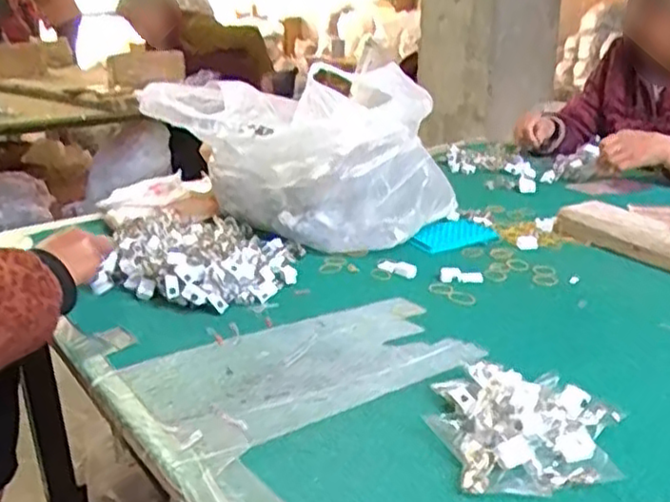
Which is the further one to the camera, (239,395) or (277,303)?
(277,303)

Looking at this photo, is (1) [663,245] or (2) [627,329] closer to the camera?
(2) [627,329]

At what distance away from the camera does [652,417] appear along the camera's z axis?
0.625 m

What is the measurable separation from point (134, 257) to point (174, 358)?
0.224 meters

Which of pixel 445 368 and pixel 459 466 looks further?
pixel 445 368

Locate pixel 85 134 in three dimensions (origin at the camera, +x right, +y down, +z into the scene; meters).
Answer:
(-0.945, -0.441, 2.689)

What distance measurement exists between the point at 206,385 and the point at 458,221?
1.854 ft

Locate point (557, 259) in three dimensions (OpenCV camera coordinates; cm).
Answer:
(31.7, 1.2, 101.3)

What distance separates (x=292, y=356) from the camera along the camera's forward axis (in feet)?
2.479

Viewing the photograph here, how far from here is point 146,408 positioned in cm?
67.6

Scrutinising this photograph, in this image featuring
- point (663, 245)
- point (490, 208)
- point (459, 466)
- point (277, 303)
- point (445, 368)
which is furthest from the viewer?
point (490, 208)

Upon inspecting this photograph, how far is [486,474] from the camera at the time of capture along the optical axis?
558mm

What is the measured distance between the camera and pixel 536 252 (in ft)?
3.379

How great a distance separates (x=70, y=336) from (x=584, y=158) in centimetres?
104.0

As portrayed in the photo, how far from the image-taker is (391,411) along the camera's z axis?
65.5cm

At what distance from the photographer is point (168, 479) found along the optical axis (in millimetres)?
581

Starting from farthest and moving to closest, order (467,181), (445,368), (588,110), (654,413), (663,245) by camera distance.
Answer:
1. (588,110)
2. (467,181)
3. (663,245)
4. (445,368)
5. (654,413)

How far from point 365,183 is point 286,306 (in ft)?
0.714

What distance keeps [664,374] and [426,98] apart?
493mm

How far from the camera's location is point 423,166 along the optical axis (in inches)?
39.06

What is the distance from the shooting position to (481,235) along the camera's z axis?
108.2 centimetres

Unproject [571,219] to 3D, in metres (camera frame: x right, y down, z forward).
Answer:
(0.369, -0.050, 1.109)

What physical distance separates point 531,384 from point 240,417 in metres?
0.266
